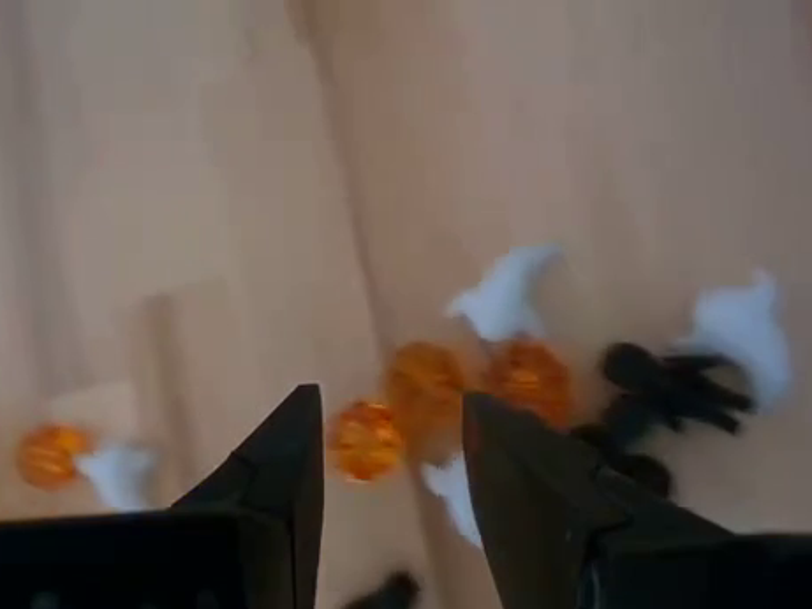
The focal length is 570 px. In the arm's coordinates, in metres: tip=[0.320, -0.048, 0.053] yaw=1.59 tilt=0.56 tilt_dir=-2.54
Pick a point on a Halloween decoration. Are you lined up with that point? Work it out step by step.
Halloween decoration: at (390, 604)
Spot straight below the gripper: (473, 409)
Gap right in the image ≈ -0.024 m
Gap up in the image ≈ -0.054 m
Image right, in the arm's axes = (cos(yaw), sin(yaw)) = (cos(1.59), sin(1.59)) = (-0.019, 1.000)
Image up, in the arm's axes = (-sin(yaw), cos(yaw)) = (-1.000, -0.019)
Move = gap right × image right + gap up × image up = -0.024 × (-0.019, 1.000) + (-0.054) × (-1.000, -0.019) = (0.054, -0.023) m
New position = tip + move = (0.320, -0.048) + (0.054, -0.023) = (0.374, -0.071) m
Length of the move = √(0.054² + (-0.023)²) = 0.059 m
Lined up (within 0.02 m)? 0.059 ≥ 0.02, so no
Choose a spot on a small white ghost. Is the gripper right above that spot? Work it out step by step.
Small white ghost: at (495, 307)
Spot straight below the gripper: (473, 409)
Gap right in the image ≈ 0.009 m
Gap up in the image ≈ 0.028 m
Image right, in the arm's axes = (cos(yaw), sin(yaw)) = (cos(1.59), sin(1.59)) = (-0.019, 1.000)
Image up, in the arm's axes = (-sin(yaw), cos(yaw)) = (-1.000, -0.019)
Move = gap right × image right + gap up × image up = 0.009 × (-0.019, 1.000) + 0.028 × (-1.000, -0.019) = (-0.028, 0.008) m
New position = tip + move = (0.320, -0.048) + (-0.028, 0.008) = (0.292, -0.040) m
Length of the move = √((-0.028)² + 0.008²) = 0.029 m
Lined up (within 0.02 m)? 0.029 ≥ 0.02, so no
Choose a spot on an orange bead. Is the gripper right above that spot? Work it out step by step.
Orange bead: at (48, 449)
Spot straight below the gripper: (473, 409)
Gap right in the image ≈ -0.147 m
Gap up in the image ≈ -0.014 m
Image right, in the arm's axes = (cos(yaw), sin(yaw)) = (cos(1.59), sin(1.59)) = (-0.019, 1.000)
Image up, in the arm's axes = (-sin(yaw), cos(yaw)) = (-1.000, -0.019)
Move = gap right × image right + gap up × image up = -0.147 × (-0.019, 1.000) + (-0.014) × (-1.000, -0.019) = (0.017, -0.147) m
New position = tip + move = (0.320, -0.048) + (0.017, -0.147) = (0.337, -0.195) m
Length of the move = √(0.017² + (-0.147)²) = 0.148 m
Lined up (within 0.02 m)? 0.148 ≥ 0.02, so no
